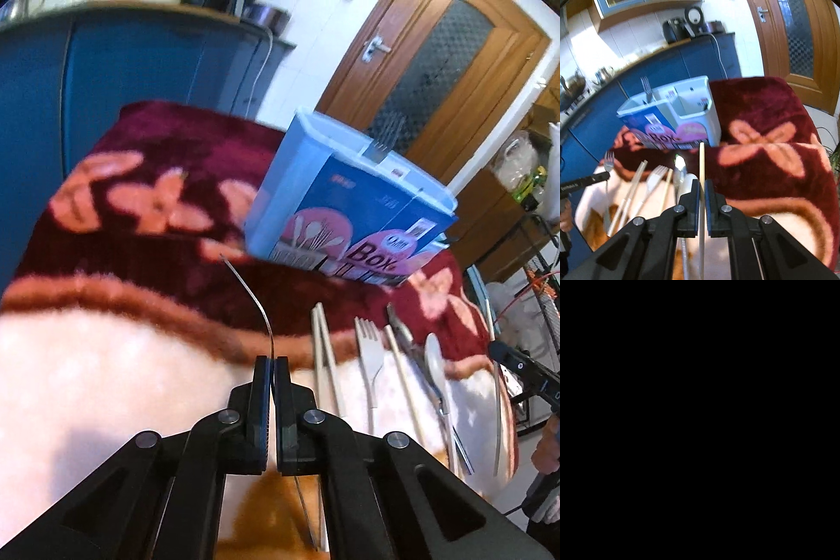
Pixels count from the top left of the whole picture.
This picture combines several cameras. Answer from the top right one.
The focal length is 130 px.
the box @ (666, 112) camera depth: 19.1 centimeters
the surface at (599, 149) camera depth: 60.4 centimeters
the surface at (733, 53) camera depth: 117.7 centimeters
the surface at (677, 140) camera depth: 24.0 centimeters
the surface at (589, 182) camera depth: 16.8 centimeters
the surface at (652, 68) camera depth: 69.5 centimeters
